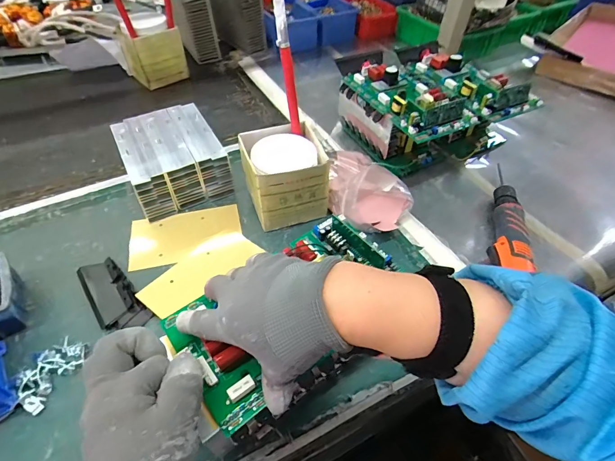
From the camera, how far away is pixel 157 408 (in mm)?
232

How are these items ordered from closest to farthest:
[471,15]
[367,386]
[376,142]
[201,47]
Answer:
[367,386], [376,142], [471,15], [201,47]

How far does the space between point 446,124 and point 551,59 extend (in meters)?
0.474

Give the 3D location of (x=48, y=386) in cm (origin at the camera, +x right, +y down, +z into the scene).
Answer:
(-27.9, 16.8, 38.0)

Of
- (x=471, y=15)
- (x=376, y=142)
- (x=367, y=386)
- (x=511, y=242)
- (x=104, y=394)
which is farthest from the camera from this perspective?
(x=471, y=15)

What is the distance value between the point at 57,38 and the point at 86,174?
48.1 cm

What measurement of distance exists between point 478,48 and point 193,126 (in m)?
0.724

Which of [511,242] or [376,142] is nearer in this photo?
[511,242]

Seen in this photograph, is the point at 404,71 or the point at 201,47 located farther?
the point at 201,47

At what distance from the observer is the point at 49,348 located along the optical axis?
0.406 meters

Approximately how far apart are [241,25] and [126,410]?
2.920ft

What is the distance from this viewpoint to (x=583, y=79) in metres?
0.742

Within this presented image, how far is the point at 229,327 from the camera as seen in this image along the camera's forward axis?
0.257 metres

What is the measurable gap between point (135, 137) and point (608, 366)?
0.610 m

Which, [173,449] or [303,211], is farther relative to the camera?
[303,211]

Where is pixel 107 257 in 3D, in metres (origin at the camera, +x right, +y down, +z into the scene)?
(-0.280, 0.038, 0.491)

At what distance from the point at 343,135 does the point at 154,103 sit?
0.440m

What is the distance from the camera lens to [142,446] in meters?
0.220

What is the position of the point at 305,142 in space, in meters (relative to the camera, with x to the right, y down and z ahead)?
(-0.004, -0.128, 0.510)

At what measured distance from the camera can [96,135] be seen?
680mm

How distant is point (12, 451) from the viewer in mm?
346

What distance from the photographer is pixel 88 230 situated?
1.728 feet

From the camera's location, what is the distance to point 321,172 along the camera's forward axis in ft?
1.562
